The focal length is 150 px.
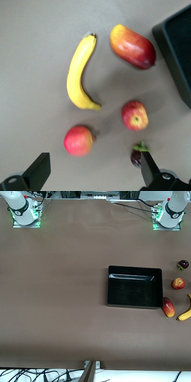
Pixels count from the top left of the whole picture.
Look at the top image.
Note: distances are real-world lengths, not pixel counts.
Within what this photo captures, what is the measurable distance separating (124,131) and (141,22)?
0.29 metres

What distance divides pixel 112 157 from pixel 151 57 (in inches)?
12.92

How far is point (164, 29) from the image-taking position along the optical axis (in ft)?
0.86

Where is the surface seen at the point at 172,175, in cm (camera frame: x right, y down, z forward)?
(5.2, 5.5, 10.0)

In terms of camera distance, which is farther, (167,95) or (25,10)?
(167,95)

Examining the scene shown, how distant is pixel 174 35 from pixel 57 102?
339mm

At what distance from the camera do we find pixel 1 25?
1.190 feet

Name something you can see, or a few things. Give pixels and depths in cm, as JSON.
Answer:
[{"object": "red fruit", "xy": [78, 140], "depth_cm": 39.2}]

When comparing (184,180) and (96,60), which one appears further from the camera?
(184,180)

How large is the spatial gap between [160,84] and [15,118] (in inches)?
16.19

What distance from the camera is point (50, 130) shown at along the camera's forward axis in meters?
0.46

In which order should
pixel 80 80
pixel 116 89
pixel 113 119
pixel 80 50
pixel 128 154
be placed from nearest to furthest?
pixel 80 50 → pixel 80 80 → pixel 116 89 → pixel 113 119 → pixel 128 154

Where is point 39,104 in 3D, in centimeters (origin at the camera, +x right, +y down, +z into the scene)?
(-15.1, 2.4, 42.8)

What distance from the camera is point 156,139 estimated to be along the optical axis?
1.499 feet

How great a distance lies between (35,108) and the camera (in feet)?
1.42

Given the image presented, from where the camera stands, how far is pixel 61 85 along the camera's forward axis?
40.8cm

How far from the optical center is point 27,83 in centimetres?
40.8

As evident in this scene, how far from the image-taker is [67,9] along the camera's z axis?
0.35m
